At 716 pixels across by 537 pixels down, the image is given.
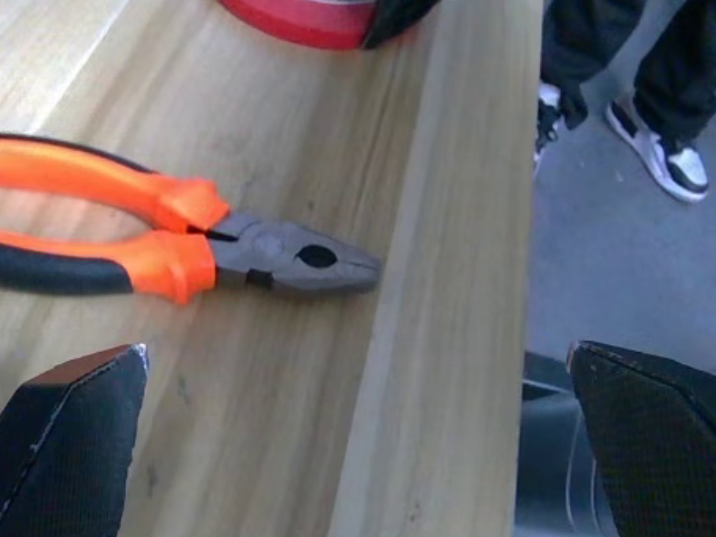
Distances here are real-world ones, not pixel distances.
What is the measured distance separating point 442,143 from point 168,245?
0.13 meters

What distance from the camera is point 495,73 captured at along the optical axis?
298 millimetres

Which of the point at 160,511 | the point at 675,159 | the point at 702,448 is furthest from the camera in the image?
the point at 675,159

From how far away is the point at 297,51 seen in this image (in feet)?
0.92

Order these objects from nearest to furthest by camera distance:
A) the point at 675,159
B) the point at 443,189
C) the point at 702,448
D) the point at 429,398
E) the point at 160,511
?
the point at 702,448 < the point at 160,511 < the point at 429,398 < the point at 443,189 < the point at 675,159

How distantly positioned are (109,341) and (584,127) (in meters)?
1.37

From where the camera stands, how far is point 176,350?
0.613ft

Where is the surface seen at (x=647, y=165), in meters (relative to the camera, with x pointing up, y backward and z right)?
(0.215, -1.366, 0.607)

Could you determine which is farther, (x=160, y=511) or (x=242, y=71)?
(x=242, y=71)

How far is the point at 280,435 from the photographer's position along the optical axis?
0.18m

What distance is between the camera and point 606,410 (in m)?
0.10

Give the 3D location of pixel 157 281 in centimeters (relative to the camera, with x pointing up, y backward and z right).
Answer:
(-0.4, -19.0, -6.3)

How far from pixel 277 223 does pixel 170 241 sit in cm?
3.6

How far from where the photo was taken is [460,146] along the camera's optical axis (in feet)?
0.87

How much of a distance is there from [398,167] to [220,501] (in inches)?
5.71

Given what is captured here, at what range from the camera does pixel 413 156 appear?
0.840 ft

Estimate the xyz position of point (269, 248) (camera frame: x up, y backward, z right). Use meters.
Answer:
(0.006, -0.202, -0.029)

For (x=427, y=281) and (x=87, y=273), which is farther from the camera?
(x=427, y=281)

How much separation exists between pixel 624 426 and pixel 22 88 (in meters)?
0.24

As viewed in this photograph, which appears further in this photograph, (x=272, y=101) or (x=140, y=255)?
(x=272, y=101)

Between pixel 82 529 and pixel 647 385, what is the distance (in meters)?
0.07

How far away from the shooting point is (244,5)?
10.89 inches

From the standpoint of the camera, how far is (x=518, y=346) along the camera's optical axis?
21.7cm
